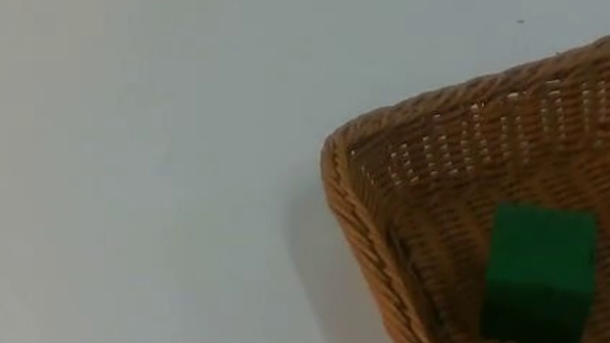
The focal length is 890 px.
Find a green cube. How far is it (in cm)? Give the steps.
Location: (541, 257)
Edge pixels: (487, 270), (595, 283)
Size in the image = sqrt((595 - 487)**2 + (283 - 270)**2) = 109 px
Physical size ~ 4.8 cm
Distance from the camera = focal length * physical size / size in the image = 890 * 4.8 / 109 = 39.2 cm
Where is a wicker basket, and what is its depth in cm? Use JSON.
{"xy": [564, 131], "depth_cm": 51.1}
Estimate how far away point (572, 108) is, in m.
0.506
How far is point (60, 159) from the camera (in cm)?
55.0
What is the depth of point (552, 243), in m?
0.418
